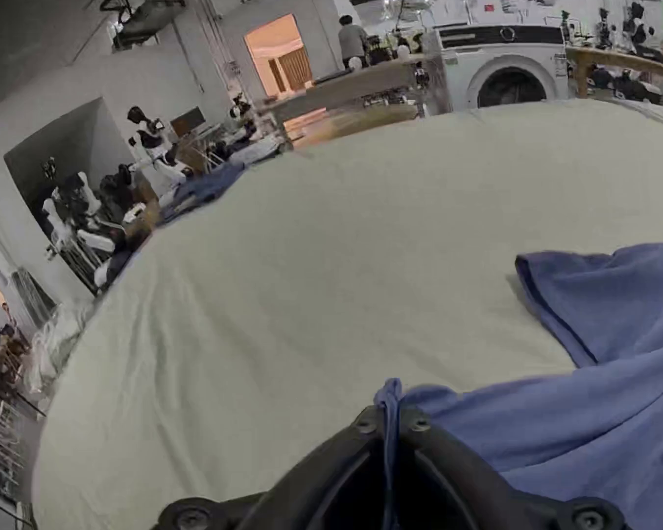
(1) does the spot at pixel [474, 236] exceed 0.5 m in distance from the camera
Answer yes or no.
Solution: No
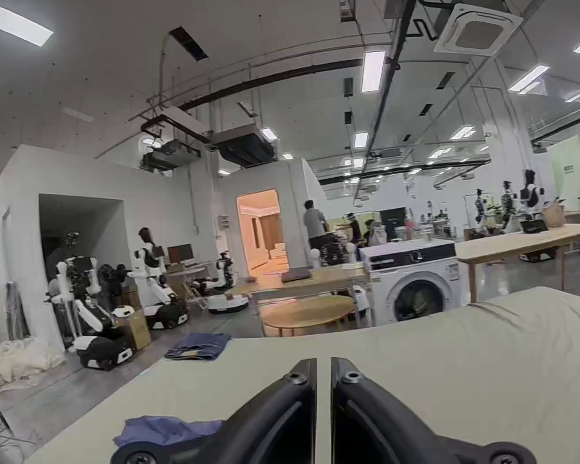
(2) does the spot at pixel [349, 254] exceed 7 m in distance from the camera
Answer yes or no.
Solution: No
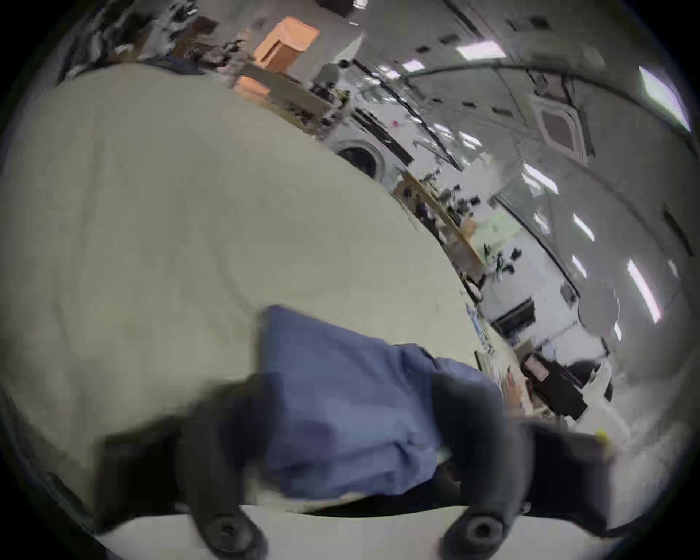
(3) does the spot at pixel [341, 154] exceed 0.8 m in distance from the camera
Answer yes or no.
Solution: Yes
